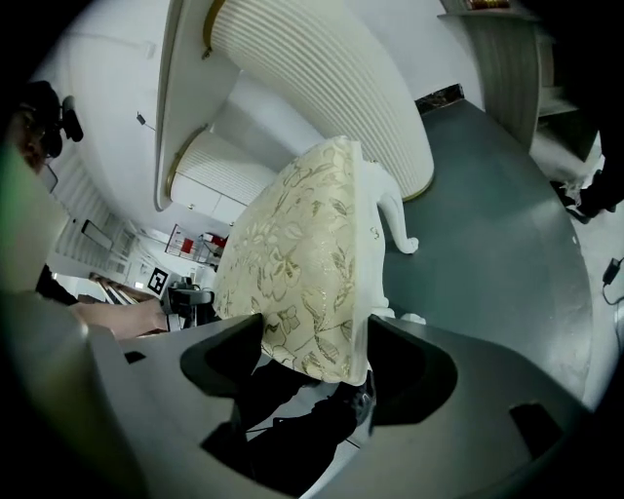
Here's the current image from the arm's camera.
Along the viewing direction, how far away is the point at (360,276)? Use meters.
0.089 meters

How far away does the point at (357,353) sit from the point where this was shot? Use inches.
3.8 inches

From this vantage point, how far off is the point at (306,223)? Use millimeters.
106 millimeters

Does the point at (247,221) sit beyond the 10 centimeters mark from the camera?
yes

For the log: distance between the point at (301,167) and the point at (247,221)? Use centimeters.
9.3 centimeters

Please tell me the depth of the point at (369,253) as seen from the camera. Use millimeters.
95 millimeters

